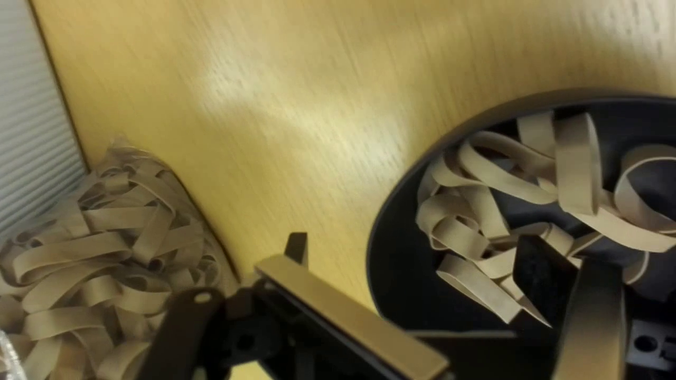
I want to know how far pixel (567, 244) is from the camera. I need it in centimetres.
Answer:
20.6
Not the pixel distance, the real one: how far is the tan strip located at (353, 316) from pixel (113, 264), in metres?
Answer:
0.184
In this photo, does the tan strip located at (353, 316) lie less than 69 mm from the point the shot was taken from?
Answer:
No.
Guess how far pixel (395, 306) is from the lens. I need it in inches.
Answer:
8.6
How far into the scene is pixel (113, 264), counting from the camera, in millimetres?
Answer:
219
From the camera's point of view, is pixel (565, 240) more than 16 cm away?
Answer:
Yes.
